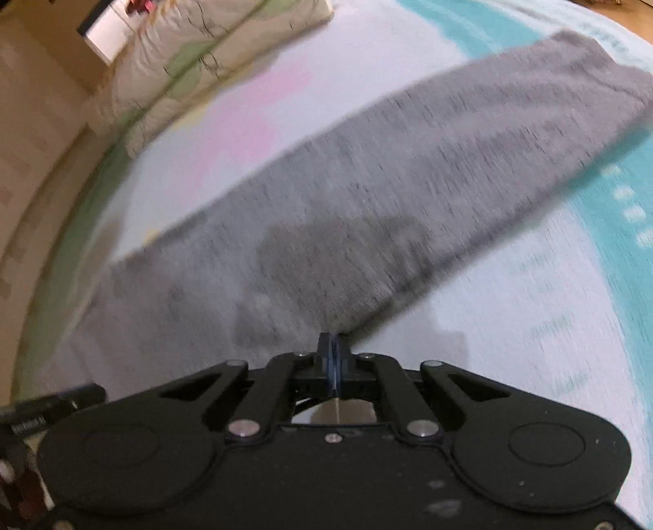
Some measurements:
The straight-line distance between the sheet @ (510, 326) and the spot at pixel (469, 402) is 2.8 in.
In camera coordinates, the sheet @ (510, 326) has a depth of 4.6 in.
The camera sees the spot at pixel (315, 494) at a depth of 1.6 in.
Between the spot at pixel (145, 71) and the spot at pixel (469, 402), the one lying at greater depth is the spot at pixel (145, 71).
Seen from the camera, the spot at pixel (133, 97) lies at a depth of 20.5 in.
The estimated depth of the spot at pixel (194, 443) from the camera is 1.9 in.
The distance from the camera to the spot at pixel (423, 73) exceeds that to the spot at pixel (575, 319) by 5.2 in.
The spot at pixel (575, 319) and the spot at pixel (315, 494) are 5.0 in apart.
